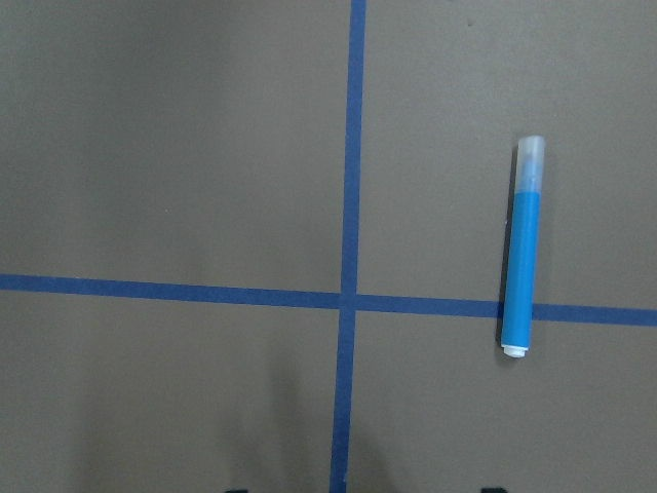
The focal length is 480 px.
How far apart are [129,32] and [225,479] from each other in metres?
0.296

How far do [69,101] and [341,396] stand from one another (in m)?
0.263

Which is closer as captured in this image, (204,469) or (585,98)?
(204,469)

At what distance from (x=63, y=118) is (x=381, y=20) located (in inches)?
8.74

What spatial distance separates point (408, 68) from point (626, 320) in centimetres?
20.7

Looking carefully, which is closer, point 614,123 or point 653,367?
point 653,367

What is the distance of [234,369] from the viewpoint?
29.1cm

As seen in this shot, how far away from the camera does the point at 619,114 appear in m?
0.302

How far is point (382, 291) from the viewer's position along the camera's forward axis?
293mm

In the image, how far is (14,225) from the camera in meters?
0.309

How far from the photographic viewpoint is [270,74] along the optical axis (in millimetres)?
315

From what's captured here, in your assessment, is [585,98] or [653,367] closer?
[653,367]

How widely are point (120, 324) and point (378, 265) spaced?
6.49 inches

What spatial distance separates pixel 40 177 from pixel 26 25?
11.0 centimetres

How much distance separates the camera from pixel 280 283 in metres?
0.296

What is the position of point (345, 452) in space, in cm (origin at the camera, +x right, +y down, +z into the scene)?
(1.0, 12.1, 28.2)

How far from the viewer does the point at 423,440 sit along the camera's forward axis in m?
0.281

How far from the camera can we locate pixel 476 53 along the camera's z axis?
1.021 feet

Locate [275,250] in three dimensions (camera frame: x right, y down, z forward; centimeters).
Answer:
(-3.3, 0.1, 29.9)

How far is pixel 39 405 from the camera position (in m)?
0.293

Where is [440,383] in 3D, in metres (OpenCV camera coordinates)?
(0.067, 0.081, 0.285)
